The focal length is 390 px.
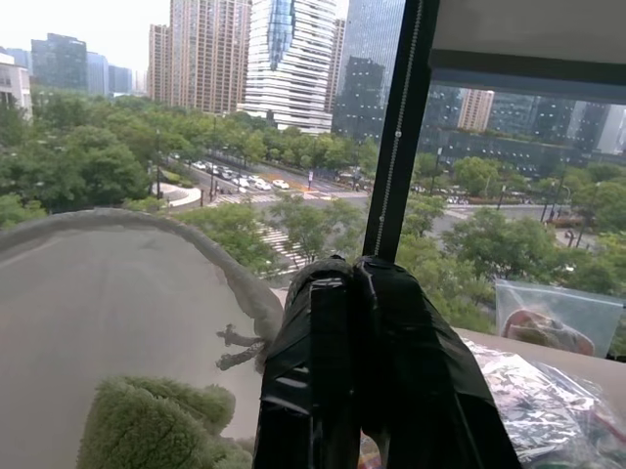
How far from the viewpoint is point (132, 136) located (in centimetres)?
94.6

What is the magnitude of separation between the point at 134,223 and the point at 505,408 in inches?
16.53

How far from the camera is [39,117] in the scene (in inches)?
35.45

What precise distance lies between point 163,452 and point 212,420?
0.089 ft

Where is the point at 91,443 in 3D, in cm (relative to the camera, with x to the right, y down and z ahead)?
(-9.1, 8.8, 16.2)

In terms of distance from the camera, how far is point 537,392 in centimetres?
44.5

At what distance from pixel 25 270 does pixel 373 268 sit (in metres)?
0.196

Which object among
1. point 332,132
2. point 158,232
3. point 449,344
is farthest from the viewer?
point 332,132

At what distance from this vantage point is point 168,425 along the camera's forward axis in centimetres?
17.0

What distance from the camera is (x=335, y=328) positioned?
0.217 ft

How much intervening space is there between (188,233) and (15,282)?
90 mm

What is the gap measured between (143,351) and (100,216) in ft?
0.253

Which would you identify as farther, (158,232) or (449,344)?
(158,232)

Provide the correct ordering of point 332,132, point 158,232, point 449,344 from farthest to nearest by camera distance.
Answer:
point 332,132
point 158,232
point 449,344

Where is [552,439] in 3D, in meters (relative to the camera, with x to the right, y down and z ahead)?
(0.249, 0.205, 0.382)

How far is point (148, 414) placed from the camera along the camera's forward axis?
169 mm

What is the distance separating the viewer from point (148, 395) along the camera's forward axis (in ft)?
0.570

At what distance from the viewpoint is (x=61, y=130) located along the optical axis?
3.011 feet

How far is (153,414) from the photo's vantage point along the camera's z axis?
170mm

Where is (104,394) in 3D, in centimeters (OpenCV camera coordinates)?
(-9.0, 7.1, 17.1)

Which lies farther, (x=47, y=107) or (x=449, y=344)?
(x=47, y=107)

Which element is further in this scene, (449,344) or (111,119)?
(111,119)

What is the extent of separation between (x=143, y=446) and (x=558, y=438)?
411mm
